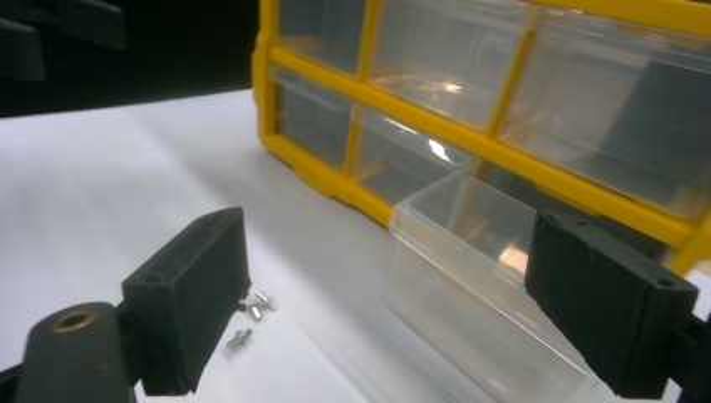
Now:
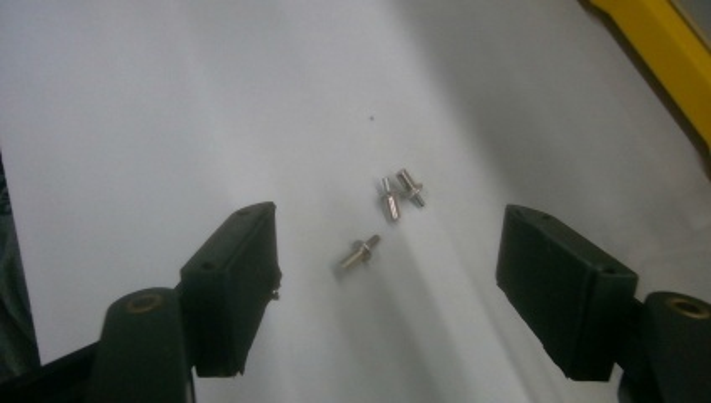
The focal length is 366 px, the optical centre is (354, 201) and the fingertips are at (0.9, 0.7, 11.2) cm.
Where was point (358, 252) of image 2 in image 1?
[238, 337]
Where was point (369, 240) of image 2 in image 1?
[245, 331]
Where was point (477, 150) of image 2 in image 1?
[301, 275]
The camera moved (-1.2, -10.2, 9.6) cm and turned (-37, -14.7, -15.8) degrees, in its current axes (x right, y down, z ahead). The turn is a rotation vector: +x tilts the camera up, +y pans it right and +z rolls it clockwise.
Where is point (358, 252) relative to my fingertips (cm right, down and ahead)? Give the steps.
Match in image 1: (238, 337)
Lens distortion: small
Corrected for the turn = (238, 337) rotated by (37, 14.7, 15.8) degrees = (340, 70)
Disparity in y = 70 - 252 = -182 px
Pixels from centre = 70 - 201 = -131 px
Depth = (focal length × move down - pixels from centre × move ahead) / disparity = (366 × (-10.2) - (-131) × 9.6) / (-182) = (-3733.2 - (-1257.6)) / (-182) = -2475.6 / (-182) = 13.6 cm
Right of the camera = (x - centre x) × depth / focal length = (358 - 354) × 13.6 / 366 = 0.1 cm
Down from the camera = (y - centre y) × depth / focal length = (252 - 201) × 13.6 / 366 = 1.9 cm
Offset = (right, down, depth) - fingertips = (0.1, 1.9, 13.6) - (0.9, 0.7, 11.2) = (-0.8, 1.2, 2.4) cm
Between the fingers? no
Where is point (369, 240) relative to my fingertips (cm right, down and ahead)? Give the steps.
Match in image 1: (245, 331)
Lens distortion: small
Corrected for the turn = (245, 331) rotated by (37, 14.7, 15.8) degrees = (347, 66)
Disparity in y = 66 - 240 = -174 px
Pixels from centre = 66 - 201 = -135 px
Depth = (focal length × move down - pixels from centre × move ahead) / disparity = (366 × (-10.2) - (-135) × 9.6) / (-174) = (-3733.2 - (-1296)) / (-174) = -2437.2 / (-174) = 14.0 cm
Right of the camera = (x - centre x) × depth / focal length = (369 - 354) × 14.0 / 366 = 0.6 cm
Down from the camera = (y - centre y) × depth / focal length = (240 - 201) × 14.0 / 366 = 1.5 cm
Offset = (right, down, depth) - fingertips = (0.6, 1.5, 14.0) - (0.9, 0.7, 11.2) = (-0.3, 0.8, 2.8) cm
Between the fingers? no
